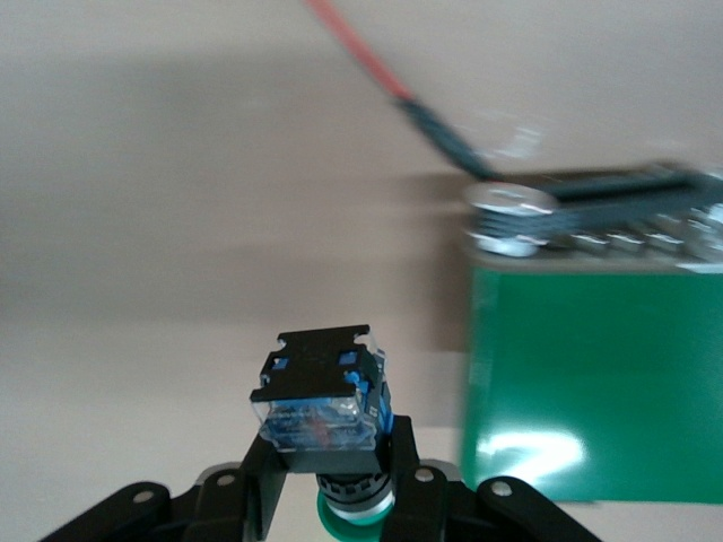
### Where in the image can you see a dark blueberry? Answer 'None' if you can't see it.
None

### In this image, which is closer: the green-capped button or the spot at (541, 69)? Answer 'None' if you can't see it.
the green-capped button

